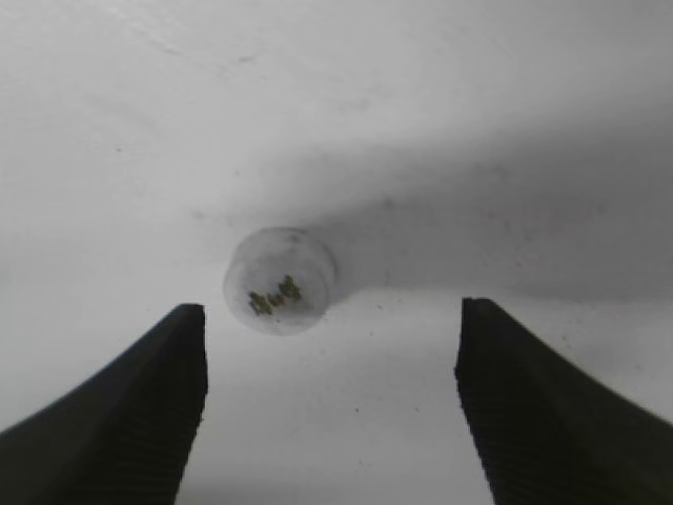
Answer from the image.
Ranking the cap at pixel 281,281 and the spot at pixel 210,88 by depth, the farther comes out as the cap at pixel 281,281.
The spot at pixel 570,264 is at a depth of 14.1 cm.
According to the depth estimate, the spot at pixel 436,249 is 14.3 cm from the camera.
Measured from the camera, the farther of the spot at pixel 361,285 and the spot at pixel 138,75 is the spot at pixel 361,285.
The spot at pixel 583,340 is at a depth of 15.3 cm.
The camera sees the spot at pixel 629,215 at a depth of 13.2 cm.
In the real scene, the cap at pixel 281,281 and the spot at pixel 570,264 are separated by 8.1 cm, point to point.
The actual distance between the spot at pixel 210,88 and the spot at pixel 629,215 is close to 11.0 cm.
